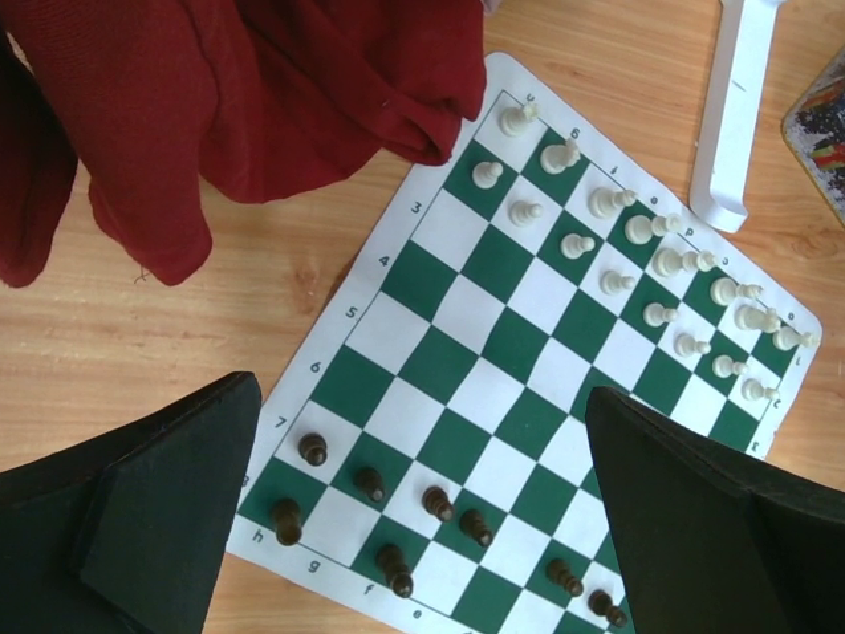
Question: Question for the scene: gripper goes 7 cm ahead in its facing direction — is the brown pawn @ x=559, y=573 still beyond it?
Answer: nope

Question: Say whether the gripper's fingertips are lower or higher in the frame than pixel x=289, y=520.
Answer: The gripper's fingertips are higher in the frame.

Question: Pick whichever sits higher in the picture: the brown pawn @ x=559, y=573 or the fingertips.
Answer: In the picture, the fingertips appear higher than the brown pawn @ x=559, y=573.

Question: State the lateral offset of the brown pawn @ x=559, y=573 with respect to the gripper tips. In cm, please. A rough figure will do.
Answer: Estimate: 9 cm to the right.

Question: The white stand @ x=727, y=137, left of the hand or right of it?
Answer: I'm going with right.

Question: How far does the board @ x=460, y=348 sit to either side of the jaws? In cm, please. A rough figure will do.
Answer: That's 2 cm to the right.

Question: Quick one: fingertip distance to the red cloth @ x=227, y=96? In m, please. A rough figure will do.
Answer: approx 0.09 m

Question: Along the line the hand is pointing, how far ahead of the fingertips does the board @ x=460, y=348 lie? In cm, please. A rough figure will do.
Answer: 13 cm forward.

